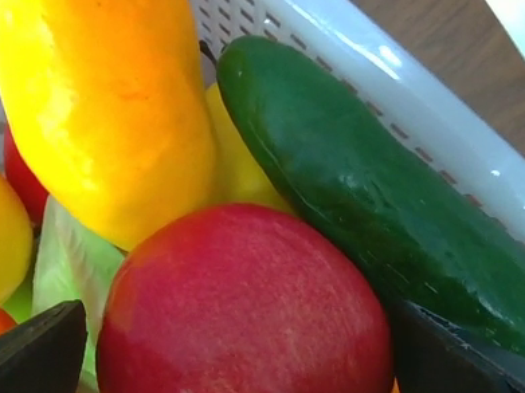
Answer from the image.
> Scanning the photo bottom row first and moving up, which gets encountered earlier, the red apple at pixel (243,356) or the cucumber?
the red apple
> Would it be false to say the red apple is to the left of the cucumber from the camera's view?
no
> Imagine looking back at the camera from the far side of the scene. Would the red apple be on your left or right compared to the cucumber?
right
> After applying np.flipud to the image, which would appear lower, the red apple or the cucumber?
the cucumber
